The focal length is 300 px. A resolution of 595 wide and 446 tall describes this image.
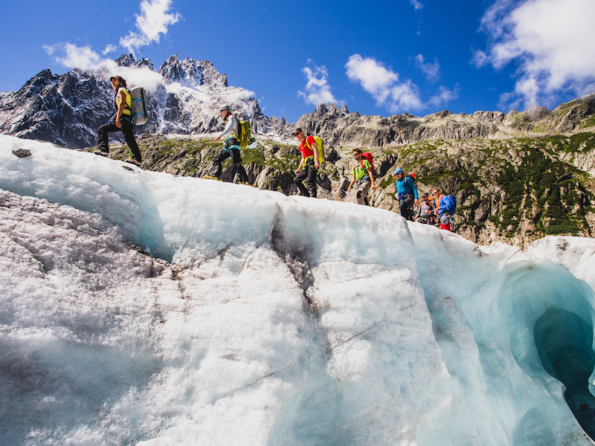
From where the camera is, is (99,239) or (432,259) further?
(432,259)

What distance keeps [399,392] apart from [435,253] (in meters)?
3.36

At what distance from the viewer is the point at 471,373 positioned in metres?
6.53

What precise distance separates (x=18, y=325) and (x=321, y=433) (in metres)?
4.40

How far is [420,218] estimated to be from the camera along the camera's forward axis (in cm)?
1685

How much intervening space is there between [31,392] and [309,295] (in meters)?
3.85

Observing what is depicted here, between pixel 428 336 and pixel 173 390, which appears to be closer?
pixel 173 390

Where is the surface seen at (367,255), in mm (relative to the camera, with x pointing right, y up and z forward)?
(1447, -675, 6282)

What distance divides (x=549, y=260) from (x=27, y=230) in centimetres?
1114

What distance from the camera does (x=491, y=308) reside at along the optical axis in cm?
807

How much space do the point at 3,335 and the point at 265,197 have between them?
4110mm

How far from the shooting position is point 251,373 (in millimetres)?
4201

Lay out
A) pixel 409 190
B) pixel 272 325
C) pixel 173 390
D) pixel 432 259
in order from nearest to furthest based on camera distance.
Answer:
pixel 173 390 → pixel 272 325 → pixel 432 259 → pixel 409 190

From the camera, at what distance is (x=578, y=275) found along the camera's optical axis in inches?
297

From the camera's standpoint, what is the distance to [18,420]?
2.99m

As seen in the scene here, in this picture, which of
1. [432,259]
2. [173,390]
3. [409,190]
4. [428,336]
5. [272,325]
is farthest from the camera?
[409,190]

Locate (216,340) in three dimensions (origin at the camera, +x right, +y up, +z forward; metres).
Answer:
(-1.17, -1.69, 4.28)

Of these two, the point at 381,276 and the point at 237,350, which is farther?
the point at 381,276

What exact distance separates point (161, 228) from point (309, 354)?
3301 millimetres

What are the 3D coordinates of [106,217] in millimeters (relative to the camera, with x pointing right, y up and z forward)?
(-3074, 91, 4734)

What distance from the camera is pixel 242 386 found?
411cm

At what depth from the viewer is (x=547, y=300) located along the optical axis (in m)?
8.74

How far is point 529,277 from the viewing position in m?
8.44
